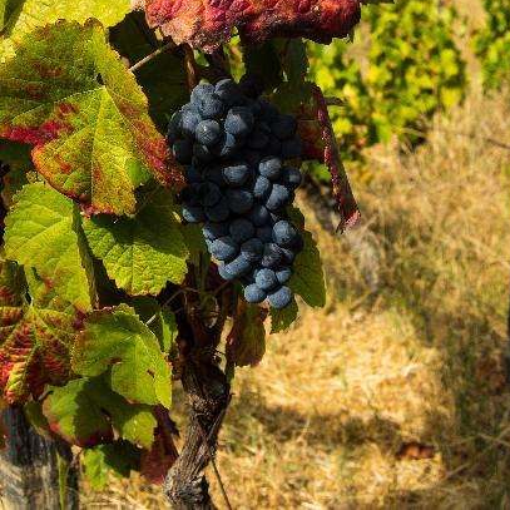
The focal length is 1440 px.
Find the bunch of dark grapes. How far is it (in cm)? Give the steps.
Pixel: (241, 183)
Edges: (218, 83), (276, 308)
Size in pixels = sqrt((276 - 218)**2 + (308 - 83)**2) = 232 px
Real size ~ 15.4 cm
Distance = focal length * real size / size in pixels = 1440 * 15.4 / 232 = 95.6 cm
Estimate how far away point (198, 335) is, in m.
1.212
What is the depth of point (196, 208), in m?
0.962
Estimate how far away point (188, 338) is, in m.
1.223
